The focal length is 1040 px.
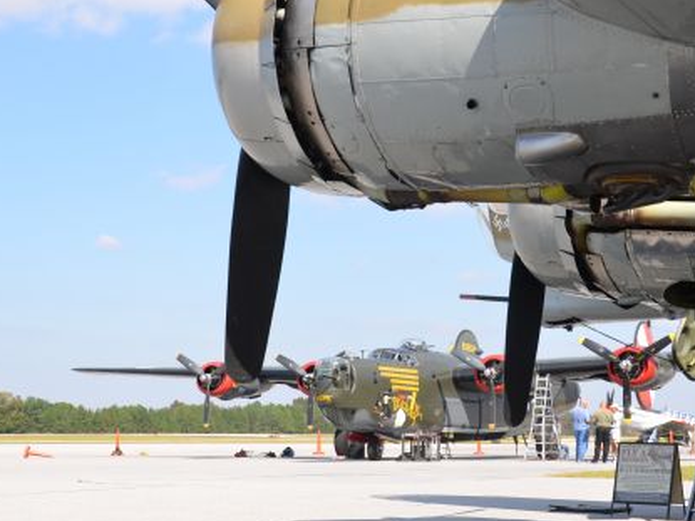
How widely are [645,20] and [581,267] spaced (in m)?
5.07

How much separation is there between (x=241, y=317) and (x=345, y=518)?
4935 millimetres

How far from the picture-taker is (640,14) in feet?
11.9

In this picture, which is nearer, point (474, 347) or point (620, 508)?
point (620, 508)

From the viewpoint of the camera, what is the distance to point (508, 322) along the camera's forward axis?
927 cm

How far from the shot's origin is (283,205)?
6320 millimetres

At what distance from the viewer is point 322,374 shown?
2830 cm

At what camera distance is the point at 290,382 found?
112ft

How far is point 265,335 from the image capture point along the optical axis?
21.0ft

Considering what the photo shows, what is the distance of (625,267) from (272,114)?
4.18 metres

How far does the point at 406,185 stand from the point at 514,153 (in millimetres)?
698

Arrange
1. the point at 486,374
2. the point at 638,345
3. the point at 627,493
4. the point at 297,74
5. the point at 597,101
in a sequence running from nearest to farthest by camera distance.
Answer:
the point at 597,101 → the point at 297,74 → the point at 627,493 → the point at 638,345 → the point at 486,374

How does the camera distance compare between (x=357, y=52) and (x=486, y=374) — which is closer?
(x=357, y=52)

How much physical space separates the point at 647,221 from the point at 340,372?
20.7 metres

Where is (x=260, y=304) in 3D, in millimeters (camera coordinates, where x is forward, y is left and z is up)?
(6395, 527, -265)

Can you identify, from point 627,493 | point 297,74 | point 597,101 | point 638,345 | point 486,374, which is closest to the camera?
point 597,101

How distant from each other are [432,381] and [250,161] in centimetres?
2538

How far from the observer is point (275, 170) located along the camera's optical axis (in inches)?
214

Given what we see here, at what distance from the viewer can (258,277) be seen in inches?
252

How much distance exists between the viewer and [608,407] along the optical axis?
29472mm

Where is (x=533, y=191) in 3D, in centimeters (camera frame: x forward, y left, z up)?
(482, -87, 32)

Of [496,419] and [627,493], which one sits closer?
[627,493]

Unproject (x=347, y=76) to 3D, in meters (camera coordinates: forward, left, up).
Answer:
(4.74, 0.00, 0.83)
